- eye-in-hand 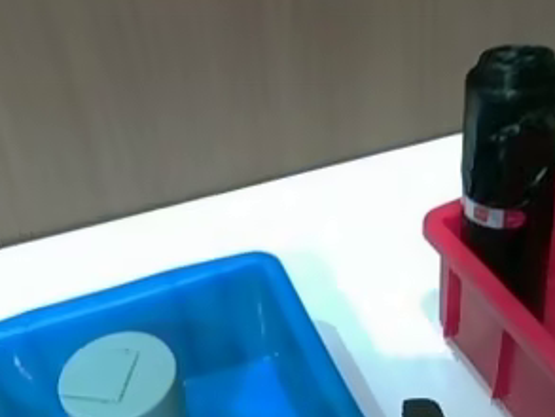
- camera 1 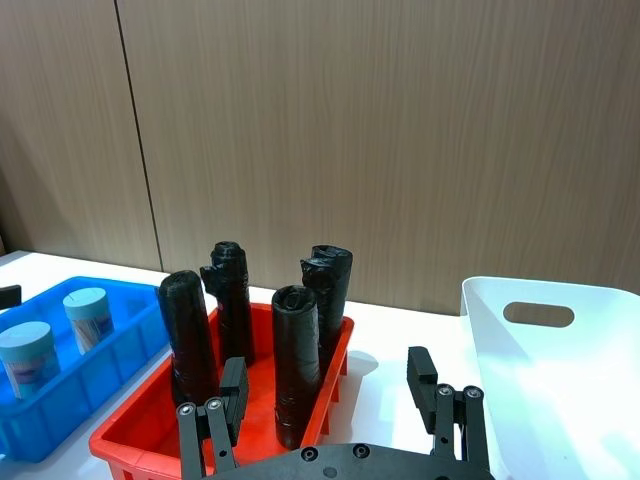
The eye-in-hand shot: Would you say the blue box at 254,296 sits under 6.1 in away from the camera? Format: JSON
{"answer": false}
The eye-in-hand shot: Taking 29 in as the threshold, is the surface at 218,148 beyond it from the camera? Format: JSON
{"answer": false}
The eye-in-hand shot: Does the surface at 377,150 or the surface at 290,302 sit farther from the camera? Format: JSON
{"answer": "surface at 377,150"}
